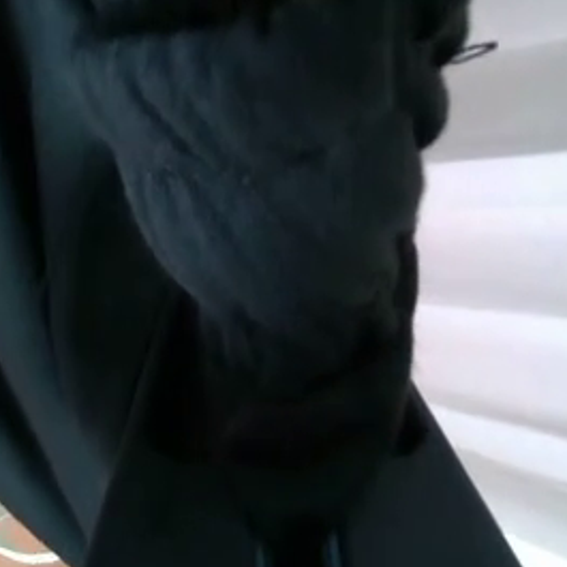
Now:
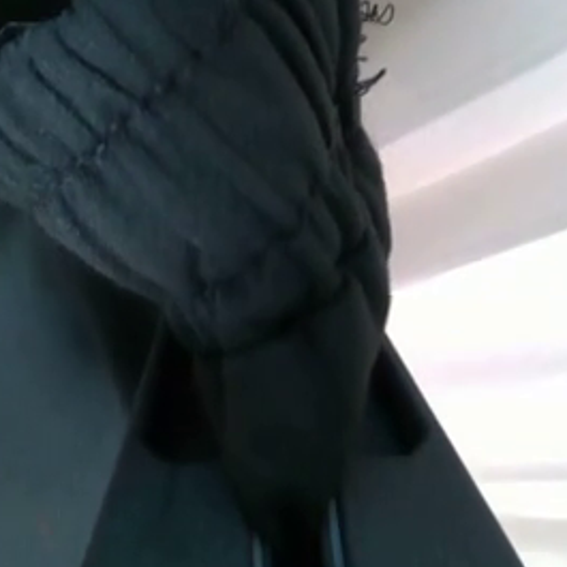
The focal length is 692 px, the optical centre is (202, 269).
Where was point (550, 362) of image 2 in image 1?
[516, 291]
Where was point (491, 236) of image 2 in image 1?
[512, 135]
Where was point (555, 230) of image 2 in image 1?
out of view
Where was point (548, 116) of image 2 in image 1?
out of view
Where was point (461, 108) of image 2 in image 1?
out of view
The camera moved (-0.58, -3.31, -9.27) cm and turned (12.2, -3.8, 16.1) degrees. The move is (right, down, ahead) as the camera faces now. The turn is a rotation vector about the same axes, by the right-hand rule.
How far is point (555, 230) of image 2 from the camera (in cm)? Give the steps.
Match in image 1: out of view, so can't triangulate
Depth by eye ≈ 64.3 cm
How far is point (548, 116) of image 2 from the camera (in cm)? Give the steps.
Match in image 1: out of view, so can't triangulate
Depth by eye ≈ 56.9 cm
